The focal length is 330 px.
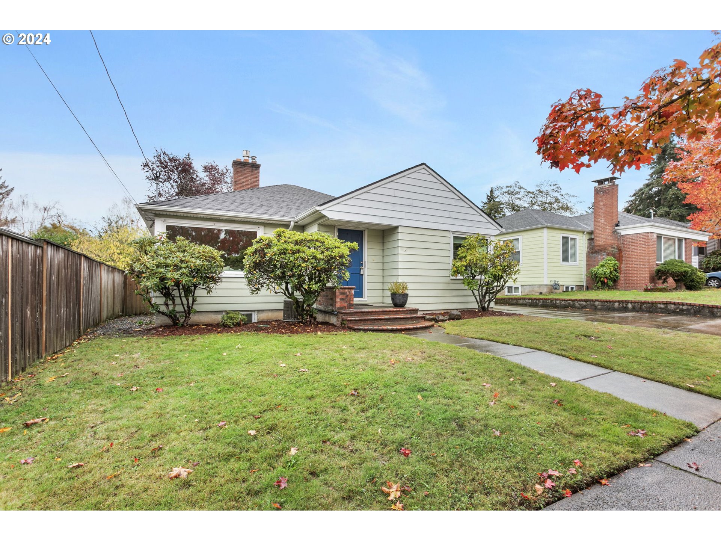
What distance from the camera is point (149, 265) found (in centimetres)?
690

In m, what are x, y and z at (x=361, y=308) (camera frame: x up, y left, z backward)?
(-0.98, -0.02, -8.62)

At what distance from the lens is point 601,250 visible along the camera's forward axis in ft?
55.6

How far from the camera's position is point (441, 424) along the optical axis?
276 cm

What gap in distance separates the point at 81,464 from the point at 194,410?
2.88ft

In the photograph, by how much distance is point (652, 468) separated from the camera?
2.29m

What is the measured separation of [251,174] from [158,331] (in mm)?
7786

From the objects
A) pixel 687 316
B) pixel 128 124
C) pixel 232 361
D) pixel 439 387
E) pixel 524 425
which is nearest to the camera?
pixel 524 425

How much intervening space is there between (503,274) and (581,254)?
10726 mm

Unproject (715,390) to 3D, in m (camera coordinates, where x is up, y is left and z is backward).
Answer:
(-1.30, -3.86, -3.62)

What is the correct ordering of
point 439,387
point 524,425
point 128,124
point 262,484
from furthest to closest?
point 128,124 > point 439,387 > point 524,425 > point 262,484

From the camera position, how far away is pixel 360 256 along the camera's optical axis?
1002cm

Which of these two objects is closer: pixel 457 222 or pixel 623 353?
pixel 623 353

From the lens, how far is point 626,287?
16141 millimetres

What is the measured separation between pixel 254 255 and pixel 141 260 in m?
2.30

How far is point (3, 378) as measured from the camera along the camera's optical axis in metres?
3.68

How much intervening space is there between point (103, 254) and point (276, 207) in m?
11.8

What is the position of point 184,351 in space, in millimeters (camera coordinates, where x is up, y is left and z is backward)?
(-1265, 2768, -5230)

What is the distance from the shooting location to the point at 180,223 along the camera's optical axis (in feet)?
28.3

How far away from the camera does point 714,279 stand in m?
17.5

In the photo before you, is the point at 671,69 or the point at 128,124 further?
the point at 128,124

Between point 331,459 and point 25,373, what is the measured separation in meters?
4.32
